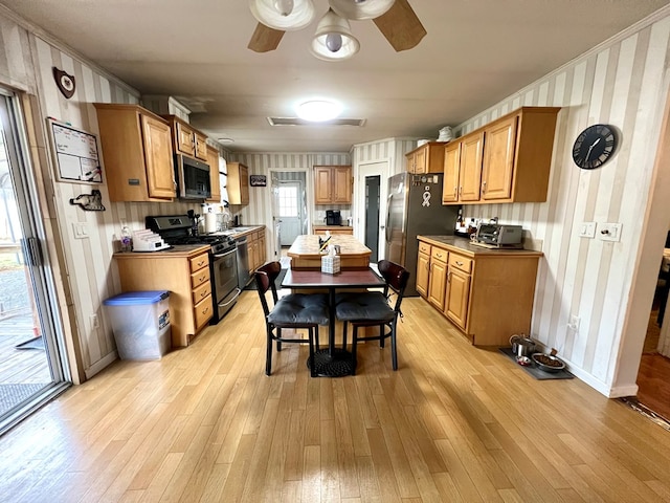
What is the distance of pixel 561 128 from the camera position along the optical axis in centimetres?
226

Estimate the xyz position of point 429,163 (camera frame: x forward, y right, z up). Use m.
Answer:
(3.71, 1.29, 1.19)

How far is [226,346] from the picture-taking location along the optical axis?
2.62 meters

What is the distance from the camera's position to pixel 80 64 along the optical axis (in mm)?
2086

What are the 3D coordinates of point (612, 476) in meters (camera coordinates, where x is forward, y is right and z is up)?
(1.36, 1.39, -1.12)

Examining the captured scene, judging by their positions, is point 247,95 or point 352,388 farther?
point 247,95

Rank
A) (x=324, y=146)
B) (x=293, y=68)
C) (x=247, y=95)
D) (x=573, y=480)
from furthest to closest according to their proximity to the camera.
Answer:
(x=324, y=146)
(x=247, y=95)
(x=293, y=68)
(x=573, y=480)

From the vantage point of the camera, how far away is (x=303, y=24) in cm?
116

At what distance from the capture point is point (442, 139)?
12.3 ft

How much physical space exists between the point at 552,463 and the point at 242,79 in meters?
3.45

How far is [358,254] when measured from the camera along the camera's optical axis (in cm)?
253

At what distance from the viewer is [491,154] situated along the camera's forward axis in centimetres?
267

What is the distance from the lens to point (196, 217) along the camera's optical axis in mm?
3730

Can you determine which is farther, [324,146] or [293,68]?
[324,146]

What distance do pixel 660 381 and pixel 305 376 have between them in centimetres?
272

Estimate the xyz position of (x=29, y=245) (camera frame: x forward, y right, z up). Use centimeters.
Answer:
(185, -207, 4)

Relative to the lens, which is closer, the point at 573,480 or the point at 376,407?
the point at 573,480

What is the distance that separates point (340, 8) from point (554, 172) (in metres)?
2.25

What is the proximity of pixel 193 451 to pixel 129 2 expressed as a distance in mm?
2506

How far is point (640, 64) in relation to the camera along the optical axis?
5.63 feet

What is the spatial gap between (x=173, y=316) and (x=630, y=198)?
143 inches

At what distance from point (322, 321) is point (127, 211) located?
7.00ft

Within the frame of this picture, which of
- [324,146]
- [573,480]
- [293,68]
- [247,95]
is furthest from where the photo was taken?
[324,146]
